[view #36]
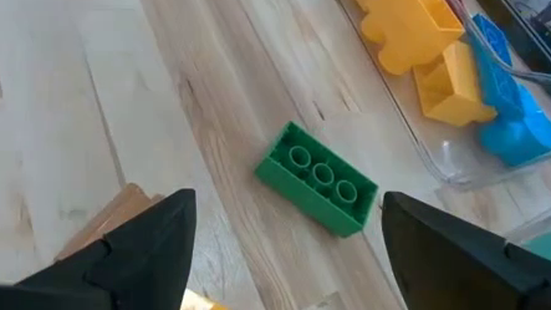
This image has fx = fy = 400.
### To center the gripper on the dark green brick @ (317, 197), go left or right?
right

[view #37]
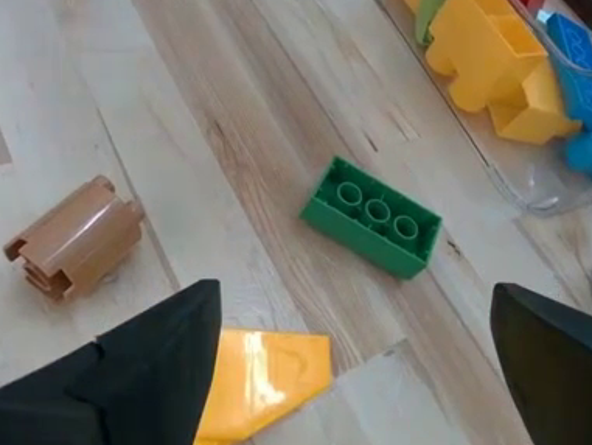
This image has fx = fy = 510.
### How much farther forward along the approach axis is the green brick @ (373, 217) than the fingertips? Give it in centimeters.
14.4 centimetres

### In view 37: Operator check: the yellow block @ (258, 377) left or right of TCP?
left

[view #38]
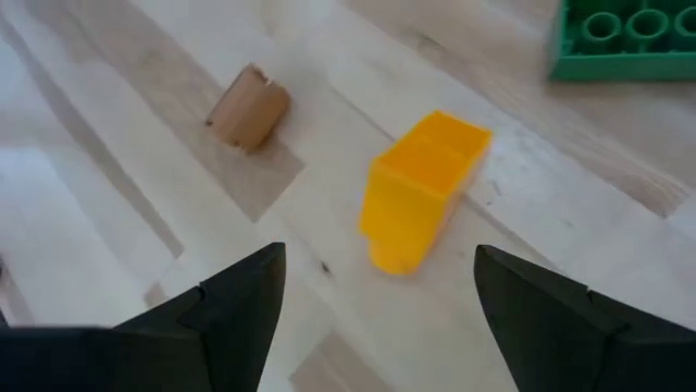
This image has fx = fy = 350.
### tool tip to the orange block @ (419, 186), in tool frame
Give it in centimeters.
1.7 centimetres right, then 1.2 centimetres up, then 3.4 centimetres forward

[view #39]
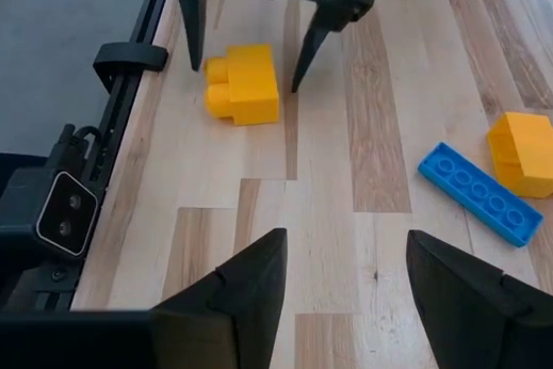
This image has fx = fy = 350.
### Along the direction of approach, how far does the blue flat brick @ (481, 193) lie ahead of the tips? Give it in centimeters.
15.7 centimetres

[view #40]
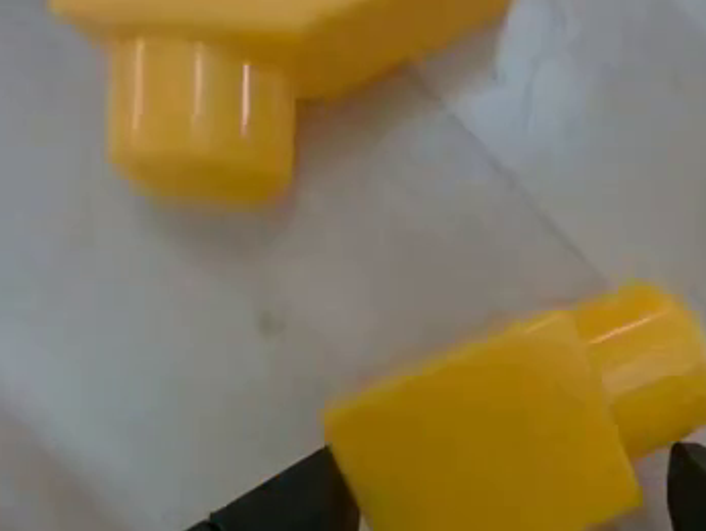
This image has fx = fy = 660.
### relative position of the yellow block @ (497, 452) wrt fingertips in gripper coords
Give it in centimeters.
0.5 centimetres left, then 1.0 centimetres up, then 1.4 centimetres back

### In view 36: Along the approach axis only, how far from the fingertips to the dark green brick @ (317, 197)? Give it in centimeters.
9.3 centimetres

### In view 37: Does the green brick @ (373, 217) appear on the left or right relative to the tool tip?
right

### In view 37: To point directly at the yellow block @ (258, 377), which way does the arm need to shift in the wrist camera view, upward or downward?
down

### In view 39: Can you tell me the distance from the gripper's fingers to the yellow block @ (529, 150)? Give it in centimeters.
23.1 centimetres

